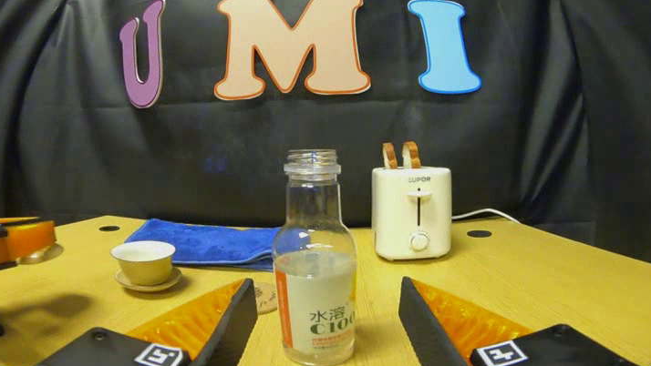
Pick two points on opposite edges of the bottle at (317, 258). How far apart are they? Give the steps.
True size ≈ 5.8 cm
Opposite edges: (273, 258), (356, 258)
Size in the image = 356 - 273 = 83 px
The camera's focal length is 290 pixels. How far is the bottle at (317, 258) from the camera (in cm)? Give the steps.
Depth = focal length * true size / size in the image = 290 * 5.8 / 83 = 20.3 cm
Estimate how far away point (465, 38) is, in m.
0.644
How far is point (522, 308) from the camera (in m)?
0.238
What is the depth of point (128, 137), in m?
0.644
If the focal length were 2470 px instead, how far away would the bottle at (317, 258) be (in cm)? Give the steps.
Depth = focal length * true size / size in the image = 2470 * 5.8 / 83 = 172.6 cm
